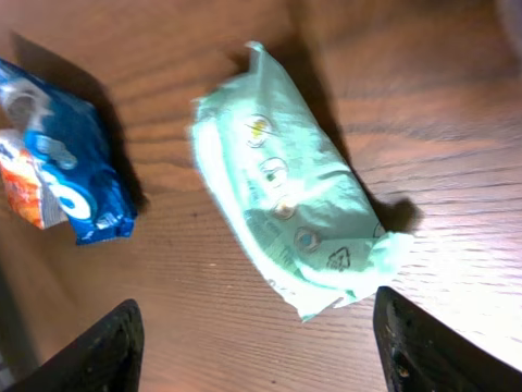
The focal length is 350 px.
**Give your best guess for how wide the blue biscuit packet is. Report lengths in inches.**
That'd be about 1.7 inches.

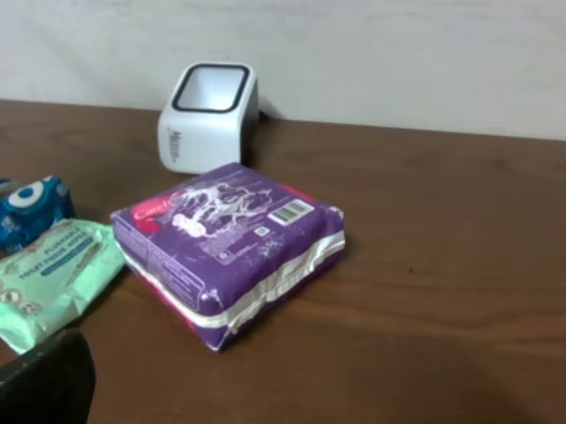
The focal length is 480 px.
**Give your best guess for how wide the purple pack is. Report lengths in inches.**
That'd be about 4.7 inches.

